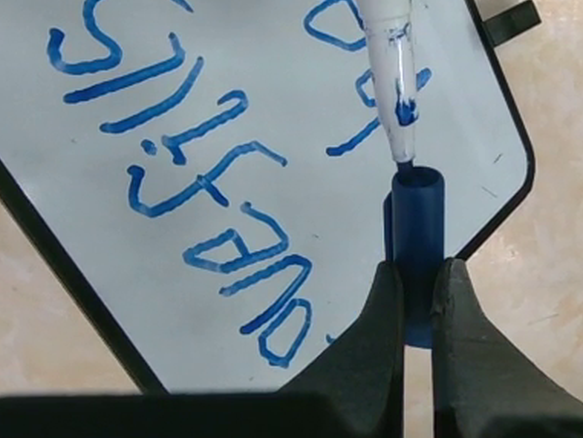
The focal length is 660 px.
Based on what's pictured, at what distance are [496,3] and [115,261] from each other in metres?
0.22

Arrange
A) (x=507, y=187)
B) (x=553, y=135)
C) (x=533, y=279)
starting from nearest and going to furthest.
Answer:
(x=507, y=187) < (x=553, y=135) < (x=533, y=279)

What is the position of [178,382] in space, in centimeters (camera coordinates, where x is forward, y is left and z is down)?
(22.2, 3.4, 5.1)

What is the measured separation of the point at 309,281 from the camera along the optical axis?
0.25 meters

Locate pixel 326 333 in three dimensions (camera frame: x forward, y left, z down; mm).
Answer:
(252, -14, 42)

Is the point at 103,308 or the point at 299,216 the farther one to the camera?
the point at 299,216

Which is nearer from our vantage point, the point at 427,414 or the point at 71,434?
the point at 71,434

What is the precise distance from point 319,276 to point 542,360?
0.21 m

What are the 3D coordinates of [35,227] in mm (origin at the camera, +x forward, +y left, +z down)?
(201, 69, 2)

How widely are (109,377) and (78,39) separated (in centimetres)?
28.2

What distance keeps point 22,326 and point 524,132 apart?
316mm

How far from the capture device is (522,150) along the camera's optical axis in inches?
12.38

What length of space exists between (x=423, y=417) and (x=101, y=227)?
0.14 metres

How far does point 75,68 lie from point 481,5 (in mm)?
203

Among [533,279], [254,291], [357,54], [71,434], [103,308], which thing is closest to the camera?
[71,434]

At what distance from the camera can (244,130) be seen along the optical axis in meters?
0.23

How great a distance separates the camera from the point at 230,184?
0.757ft

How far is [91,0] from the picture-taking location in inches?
8.17

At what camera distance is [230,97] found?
0.23 meters

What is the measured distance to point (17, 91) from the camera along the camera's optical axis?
0.20 meters

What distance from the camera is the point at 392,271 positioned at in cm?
13.2

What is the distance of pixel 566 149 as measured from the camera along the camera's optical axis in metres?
0.34

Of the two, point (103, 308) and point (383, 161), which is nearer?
point (103, 308)
